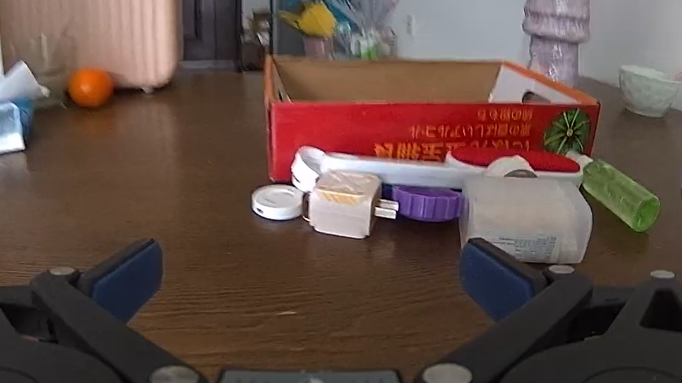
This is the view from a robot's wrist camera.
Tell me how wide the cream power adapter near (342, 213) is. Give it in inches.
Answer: 2.5 in or so.
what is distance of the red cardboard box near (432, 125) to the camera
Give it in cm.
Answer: Its depth is about 38.9 cm.
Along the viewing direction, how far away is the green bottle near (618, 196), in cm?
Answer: Depth: 31.8 cm.
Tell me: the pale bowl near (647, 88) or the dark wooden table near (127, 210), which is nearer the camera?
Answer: That would be the dark wooden table.
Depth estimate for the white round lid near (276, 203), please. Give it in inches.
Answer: Roughly 13.4 in from the viewpoint.
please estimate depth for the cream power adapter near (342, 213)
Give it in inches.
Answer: Close to 12.2 in.
